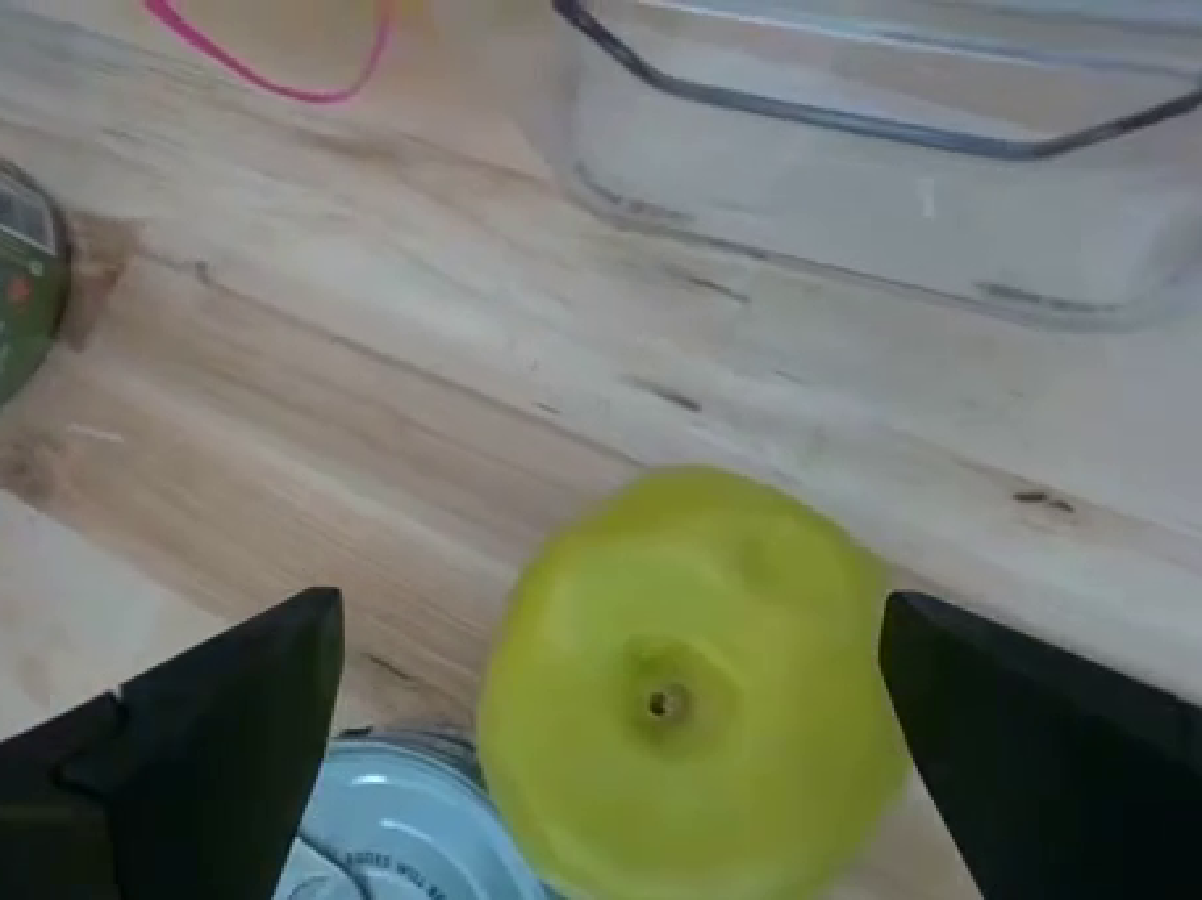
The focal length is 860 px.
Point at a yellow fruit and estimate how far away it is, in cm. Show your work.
Position in the image: (695, 759)
Edge pixels: (504, 639), (906, 773)
Size in pixels = √((906 − 504)² + (773 − 639)²) = 424 px
Physical size ≈ 6.1 cm
Distance from the camera = focal length × physical size / size in pixels = 860 × 6.1 / 424 = 12.4 cm
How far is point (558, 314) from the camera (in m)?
0.202
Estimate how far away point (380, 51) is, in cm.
22.6
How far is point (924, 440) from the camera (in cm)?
17.7
